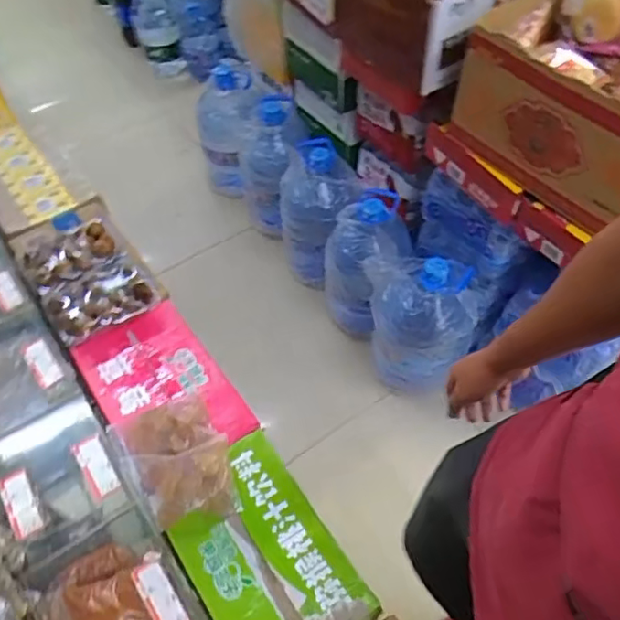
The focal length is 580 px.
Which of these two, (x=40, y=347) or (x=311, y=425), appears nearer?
(x=40, y=347)

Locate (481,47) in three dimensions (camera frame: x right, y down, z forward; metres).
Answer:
(0.300, -0.460, 1.015)

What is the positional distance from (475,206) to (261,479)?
83.1 centimetres

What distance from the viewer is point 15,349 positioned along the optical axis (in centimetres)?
93.8

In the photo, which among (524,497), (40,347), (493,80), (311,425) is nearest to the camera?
(524,497)

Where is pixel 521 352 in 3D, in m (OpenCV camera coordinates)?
(0.237, 0.048, 0.648)

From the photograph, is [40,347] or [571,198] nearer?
[40,347]

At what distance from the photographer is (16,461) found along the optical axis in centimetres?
87.8

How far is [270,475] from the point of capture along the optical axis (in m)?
0.858

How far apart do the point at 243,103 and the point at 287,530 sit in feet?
5.032

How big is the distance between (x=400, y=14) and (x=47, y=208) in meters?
0.834

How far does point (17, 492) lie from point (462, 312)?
1036mm

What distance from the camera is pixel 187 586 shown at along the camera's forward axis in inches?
28.64

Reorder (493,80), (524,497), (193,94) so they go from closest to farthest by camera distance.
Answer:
(524,497)
(493,80)
(193,94)

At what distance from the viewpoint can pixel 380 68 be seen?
49.42 inches

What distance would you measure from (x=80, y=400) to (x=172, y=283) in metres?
0.928

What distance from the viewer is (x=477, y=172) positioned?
1.210m

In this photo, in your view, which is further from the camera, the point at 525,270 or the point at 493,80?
the point at 525,270

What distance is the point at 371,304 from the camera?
5.263 ft

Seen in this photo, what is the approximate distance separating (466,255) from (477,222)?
0.133 meters

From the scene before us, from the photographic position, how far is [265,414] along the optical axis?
69.00 inches

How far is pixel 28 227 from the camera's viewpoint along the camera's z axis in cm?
119.3

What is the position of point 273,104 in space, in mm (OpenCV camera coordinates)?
(-116, -660, 1862)
